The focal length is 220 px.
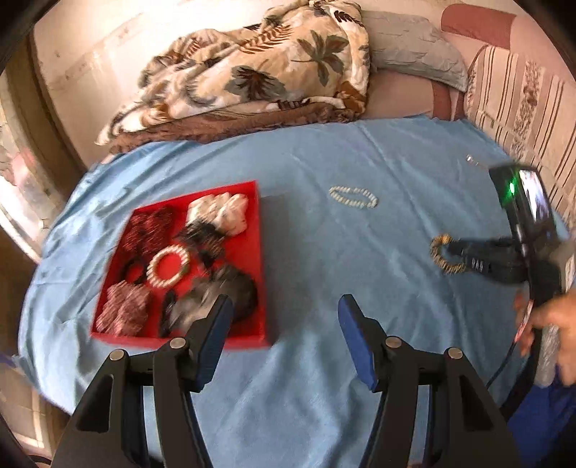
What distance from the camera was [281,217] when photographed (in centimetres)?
31.5

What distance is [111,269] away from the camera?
9.65 inches

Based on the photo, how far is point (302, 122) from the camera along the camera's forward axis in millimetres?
522

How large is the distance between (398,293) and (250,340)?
0.535 feet

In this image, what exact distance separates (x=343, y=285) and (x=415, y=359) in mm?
175

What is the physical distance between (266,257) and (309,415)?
0.188 metres

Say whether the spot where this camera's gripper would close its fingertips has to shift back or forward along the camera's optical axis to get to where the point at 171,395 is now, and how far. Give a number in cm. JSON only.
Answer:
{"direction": "back", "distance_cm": 8.3}

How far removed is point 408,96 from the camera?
1.566ft

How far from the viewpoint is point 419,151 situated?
1.272 ft

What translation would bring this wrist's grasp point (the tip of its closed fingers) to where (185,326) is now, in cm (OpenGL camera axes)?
(-8.6, -3.9, -3.6)

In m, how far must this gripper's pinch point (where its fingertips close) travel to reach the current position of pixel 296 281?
0.116

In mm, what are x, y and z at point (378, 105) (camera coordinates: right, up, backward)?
(267, 391, -506)

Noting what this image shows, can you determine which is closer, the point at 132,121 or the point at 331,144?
the point at 331,144

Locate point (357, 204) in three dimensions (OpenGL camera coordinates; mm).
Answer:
(105, 54, -312)

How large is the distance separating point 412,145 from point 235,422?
569 mm

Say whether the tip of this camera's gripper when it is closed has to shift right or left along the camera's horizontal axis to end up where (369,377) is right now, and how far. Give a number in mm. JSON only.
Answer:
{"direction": "right", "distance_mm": 29}

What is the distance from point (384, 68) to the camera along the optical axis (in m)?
0.422

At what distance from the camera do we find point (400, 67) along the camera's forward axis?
0.406 meters

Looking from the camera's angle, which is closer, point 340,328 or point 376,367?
point 376,367

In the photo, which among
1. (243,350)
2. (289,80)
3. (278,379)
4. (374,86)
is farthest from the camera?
(374,86)

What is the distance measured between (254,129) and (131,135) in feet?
1.421

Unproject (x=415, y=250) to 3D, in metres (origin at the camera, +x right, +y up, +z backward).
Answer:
(0.166, -0.011, -0.249)

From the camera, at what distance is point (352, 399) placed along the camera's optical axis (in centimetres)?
15.5

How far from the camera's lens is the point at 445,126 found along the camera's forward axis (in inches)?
18.34

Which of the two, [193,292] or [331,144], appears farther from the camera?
[331,144]

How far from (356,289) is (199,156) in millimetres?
451

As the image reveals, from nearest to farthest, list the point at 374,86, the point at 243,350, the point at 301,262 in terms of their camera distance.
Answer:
1. the point at 243,350
2. the point at 301,262
3. the point at 374,86
